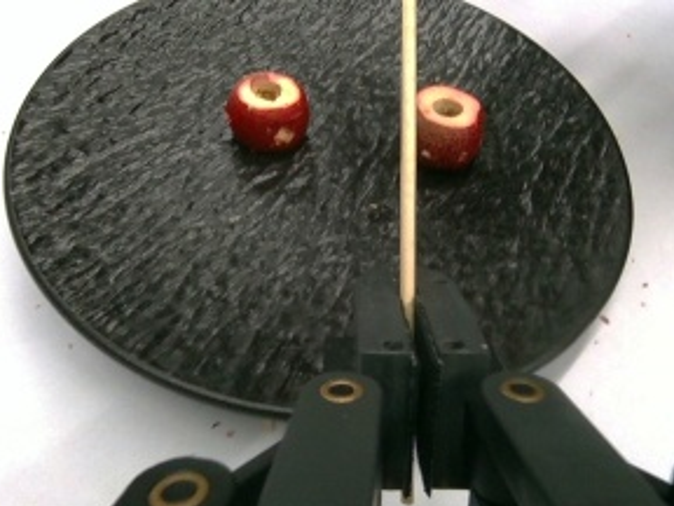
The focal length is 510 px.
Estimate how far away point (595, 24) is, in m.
0.273
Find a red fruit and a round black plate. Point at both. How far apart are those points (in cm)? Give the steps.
Red fruit: pixel (267, 101), depth ≈ 17.2 cm
Round black plate: pixel (200, 244), depth ≈ 15.5 cm
Difference in the image plane ≈ 5.3 cm
Depth difference = 17.2 - 15.5 = 1.7 cm
Distance = √(difference in the image plane² + depth difference²) = √(5.3² + 1.7²) = 5.6 cm
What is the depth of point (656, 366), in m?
0.161
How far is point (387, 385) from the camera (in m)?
0.078
